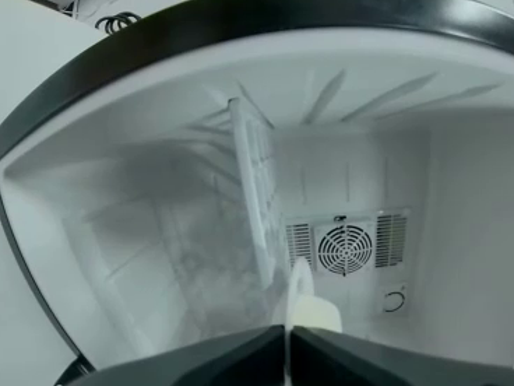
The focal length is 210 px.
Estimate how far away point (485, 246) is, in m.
0.180
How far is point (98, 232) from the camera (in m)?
0.156
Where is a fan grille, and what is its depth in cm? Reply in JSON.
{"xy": [344, 244], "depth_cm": 29.4}
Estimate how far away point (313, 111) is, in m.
0.144
